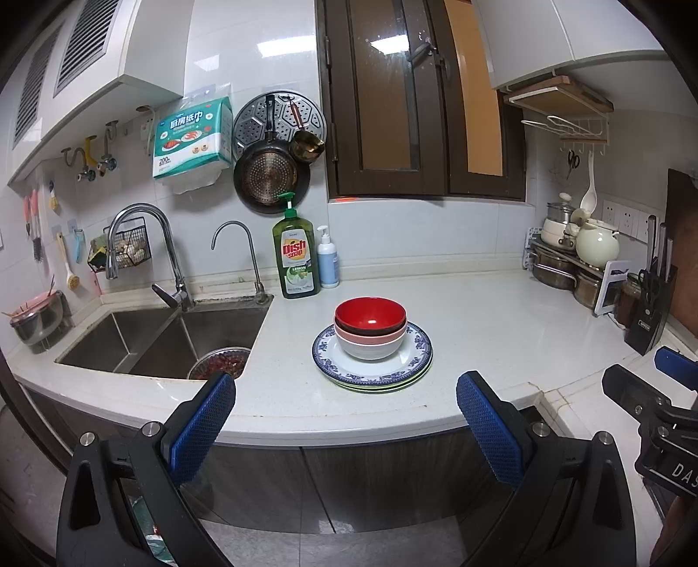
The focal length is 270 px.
What's the camera depth reading for the point at (249, 330)? Measure in millimeters. A rough figure will do. 771 mm
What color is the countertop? The countertop is white.
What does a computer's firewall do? It monitors network traffic and blocks connections that break its security rules.
Say the depth of the point at (224, 467). Measure in millimeters. A rough figure will do. 384 mm
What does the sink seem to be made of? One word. Metal
Judging by depth only, is the sink at (175, 336) nearer to the viewer than the white table at (502, 323)? Write 1 for yes and 0 for no. 0
In this picture, how far from the camera is the small white pump bottle at (327, 260)? Measure in millimeters. A rough figure will do. 753 mm
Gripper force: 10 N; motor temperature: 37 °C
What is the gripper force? 10 N
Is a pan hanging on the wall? Yes, a dark one.
